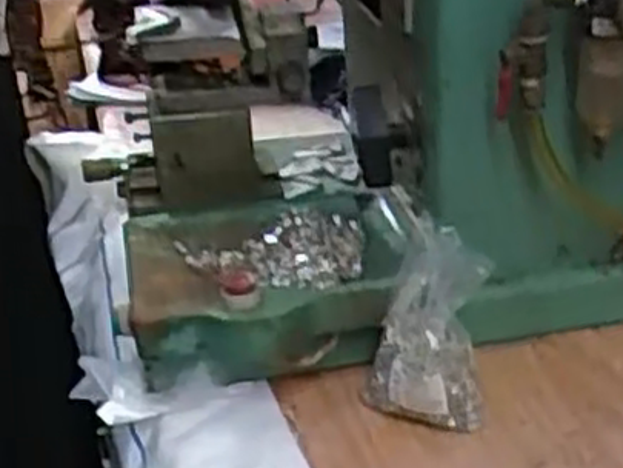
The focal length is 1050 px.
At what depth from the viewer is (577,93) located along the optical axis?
626 millimetres

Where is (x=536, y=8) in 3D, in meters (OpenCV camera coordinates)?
(0.128, -0.128, 0.600)

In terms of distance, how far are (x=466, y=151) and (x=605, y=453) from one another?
20.3 cm

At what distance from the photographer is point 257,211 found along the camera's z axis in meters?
0.76

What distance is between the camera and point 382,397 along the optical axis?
24.93 inches

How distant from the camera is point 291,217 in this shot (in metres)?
0.75

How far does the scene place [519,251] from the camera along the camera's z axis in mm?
693

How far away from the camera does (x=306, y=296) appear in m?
0.64

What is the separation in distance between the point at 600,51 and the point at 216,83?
0.996ft

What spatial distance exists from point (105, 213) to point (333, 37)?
1.474 ft

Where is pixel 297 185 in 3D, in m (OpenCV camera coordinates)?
(-0.011, -0.040, 0.884)

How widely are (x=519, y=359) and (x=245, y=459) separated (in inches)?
8.08

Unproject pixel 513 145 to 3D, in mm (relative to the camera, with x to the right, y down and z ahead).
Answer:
(124, -54, 642)

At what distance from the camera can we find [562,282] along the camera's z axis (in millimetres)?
716

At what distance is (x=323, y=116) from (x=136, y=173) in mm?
364

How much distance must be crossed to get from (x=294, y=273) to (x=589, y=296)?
205 mm

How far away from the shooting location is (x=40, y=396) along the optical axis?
1166 millimetres

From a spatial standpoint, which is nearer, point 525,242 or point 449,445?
point 449,445

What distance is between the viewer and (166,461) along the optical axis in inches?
24.66
